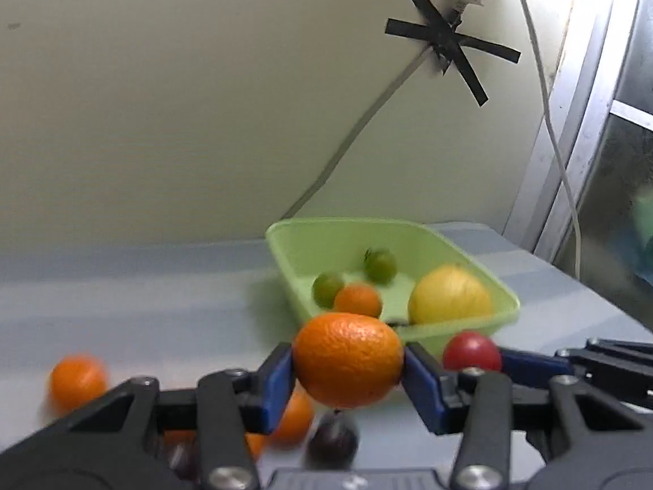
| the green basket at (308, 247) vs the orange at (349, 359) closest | The orange. |
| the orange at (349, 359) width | 4 cm. |
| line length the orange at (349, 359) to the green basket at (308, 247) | 27 cm. |
